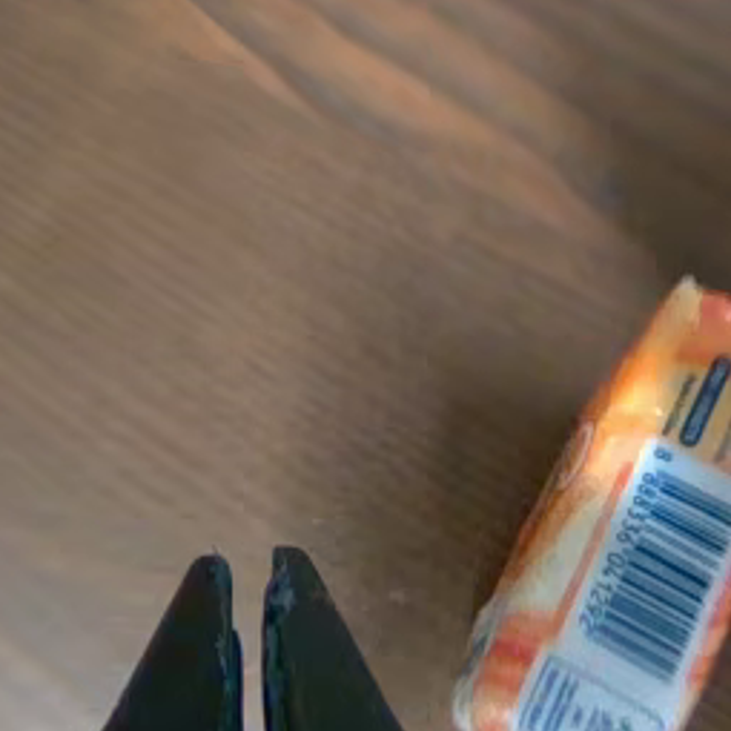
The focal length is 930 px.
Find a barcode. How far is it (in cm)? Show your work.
Location: (666, 548)
Edge pixels: (622, 657), (696, 486)
Size in pixels = sqrt((696 - 622)**2 + (657 - 486)**2) = 186 px
True size ~ 2.5 cm
Depth = focal length * true size / size in pixels = 930 * 2.5 / 186 = 12.5 cm
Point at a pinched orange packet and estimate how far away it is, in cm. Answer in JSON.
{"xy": [623, 583], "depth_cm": 12.3}
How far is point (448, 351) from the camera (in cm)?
19.1
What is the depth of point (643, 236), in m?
0.194
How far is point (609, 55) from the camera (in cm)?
21.0
